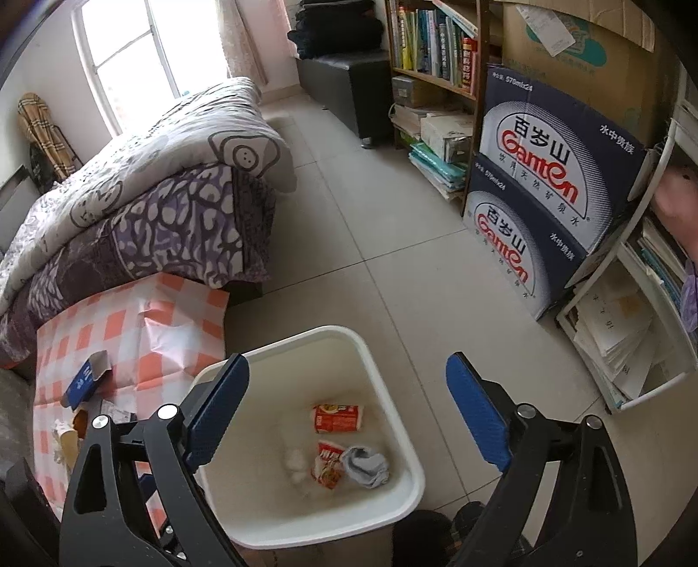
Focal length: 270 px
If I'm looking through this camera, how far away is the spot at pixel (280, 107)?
165.5 cm
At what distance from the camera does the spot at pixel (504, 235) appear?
55.6 cm
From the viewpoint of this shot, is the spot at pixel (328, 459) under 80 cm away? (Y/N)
Y
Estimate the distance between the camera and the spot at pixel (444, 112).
71.2 cm
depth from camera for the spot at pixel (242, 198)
45.8 cm
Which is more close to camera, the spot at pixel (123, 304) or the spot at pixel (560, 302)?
the spot at pixel (123, 304)
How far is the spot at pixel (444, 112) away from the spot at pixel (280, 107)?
146.7 cm
